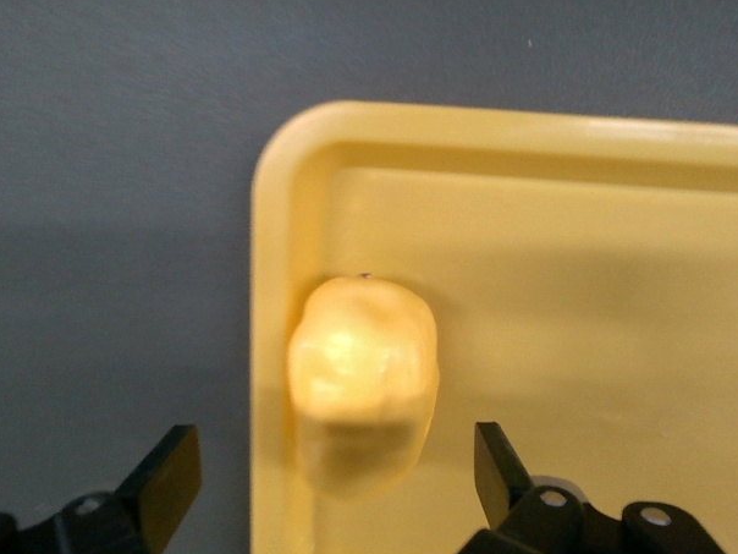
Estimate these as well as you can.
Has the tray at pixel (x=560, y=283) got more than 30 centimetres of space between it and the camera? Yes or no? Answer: No
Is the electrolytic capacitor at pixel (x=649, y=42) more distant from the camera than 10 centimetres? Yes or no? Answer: Not in this picture
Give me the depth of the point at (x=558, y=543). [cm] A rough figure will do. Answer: About 9 centimetres
